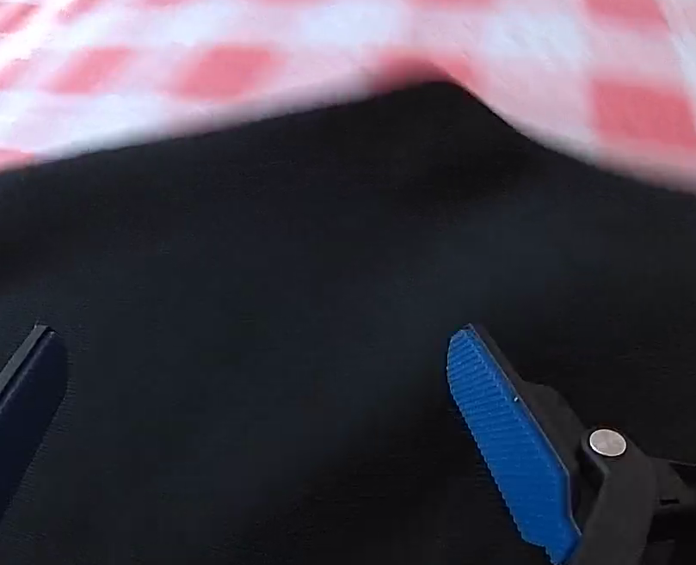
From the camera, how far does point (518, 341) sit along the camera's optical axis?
0.515 ft

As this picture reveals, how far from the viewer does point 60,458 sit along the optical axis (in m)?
0.164

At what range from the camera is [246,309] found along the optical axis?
0.621 ft

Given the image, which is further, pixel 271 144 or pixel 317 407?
pixel 271 144

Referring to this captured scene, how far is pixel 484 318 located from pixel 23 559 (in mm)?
176

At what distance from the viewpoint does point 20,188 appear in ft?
0.729

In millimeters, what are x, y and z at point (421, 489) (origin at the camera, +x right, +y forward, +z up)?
(23, 145, -60)

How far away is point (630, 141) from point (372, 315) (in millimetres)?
144

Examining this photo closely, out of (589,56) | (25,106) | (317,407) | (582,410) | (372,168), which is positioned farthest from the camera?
(25,106)

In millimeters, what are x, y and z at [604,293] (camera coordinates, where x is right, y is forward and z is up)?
(80, 153, -6)

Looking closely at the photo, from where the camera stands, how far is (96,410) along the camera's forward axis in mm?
174

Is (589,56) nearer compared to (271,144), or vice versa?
(271,144)

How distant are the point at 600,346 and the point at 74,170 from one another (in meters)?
0.228

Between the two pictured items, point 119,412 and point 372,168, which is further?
point 372,168

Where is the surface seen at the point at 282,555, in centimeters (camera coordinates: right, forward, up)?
(-1.6, 14.1, -8.1)

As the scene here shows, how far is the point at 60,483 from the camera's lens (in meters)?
0.159

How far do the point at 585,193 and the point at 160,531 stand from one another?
18.0 centimetres

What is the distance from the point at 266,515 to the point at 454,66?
0.740ft

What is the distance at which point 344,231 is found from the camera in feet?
0.648

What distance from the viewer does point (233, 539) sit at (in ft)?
0.478

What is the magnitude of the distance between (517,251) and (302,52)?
186 mm

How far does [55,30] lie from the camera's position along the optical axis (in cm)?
38.2

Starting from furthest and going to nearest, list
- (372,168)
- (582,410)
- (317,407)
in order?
(372,168), (317,407), (582,410)
